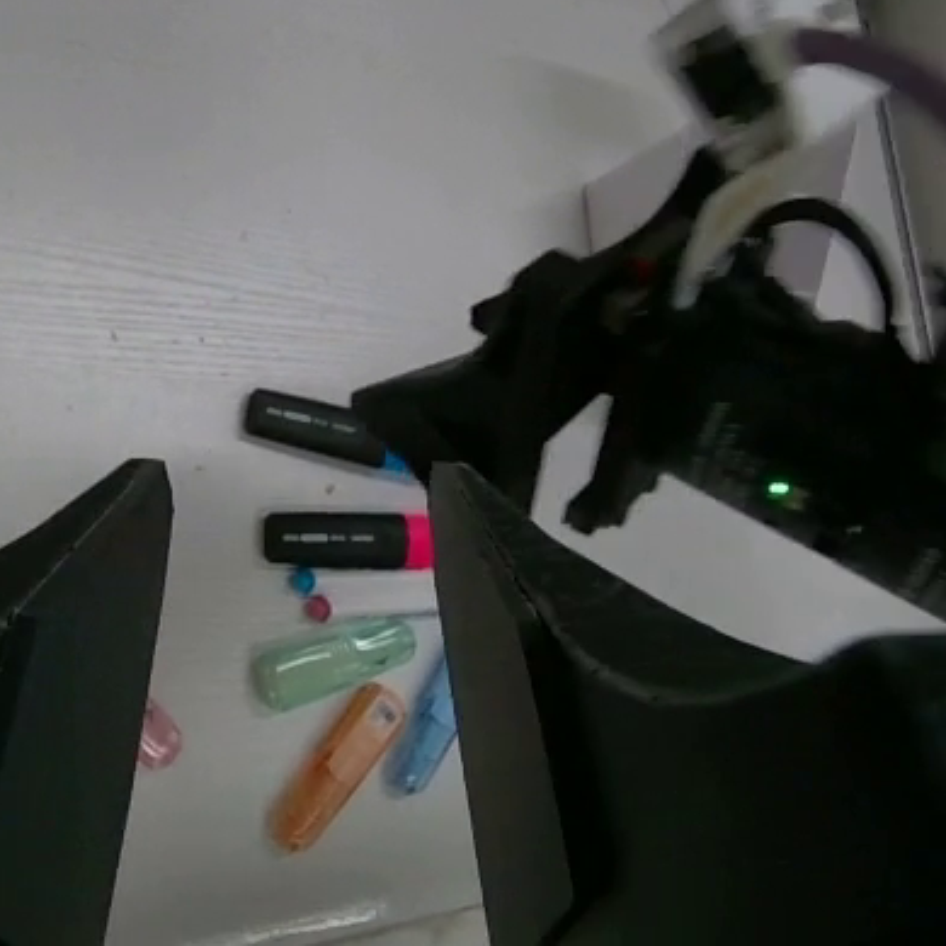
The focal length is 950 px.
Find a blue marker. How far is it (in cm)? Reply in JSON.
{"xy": [428, 741], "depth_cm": 46.5}
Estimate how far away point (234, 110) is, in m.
0.496
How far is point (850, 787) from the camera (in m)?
0.036
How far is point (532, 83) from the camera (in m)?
0.613
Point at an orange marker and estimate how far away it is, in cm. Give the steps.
Position in the image: (340, 762)
Edges: (282, 845), (390, 693)
Span in pixels = √((390 - 282)² + (845 - 693)²) = 186 px
True span ≈ 8.3 cm
Distance from the camera = focal length · true span / span in pixels = 950 · 8.3 / 186 = 42.4 cm
